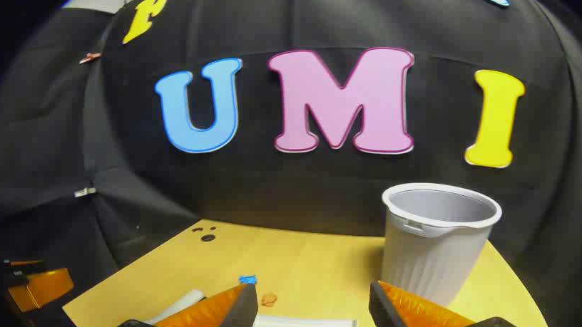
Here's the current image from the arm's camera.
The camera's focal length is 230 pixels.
**Give me the depth of the bin seen at x=438, y=243.**
approximately 25.9 centimeters

**Tell me the distance from the viewpoint to the surface at x=444, y=300.**
approximately 27.2 centimeters

**What distance is the surface at x=360, y=267 from the camera at?**
approximately 51.6 centimeters

**What distance is the surface at x=150, y=95 from the camera at?**
approximately 72.0 centimeters

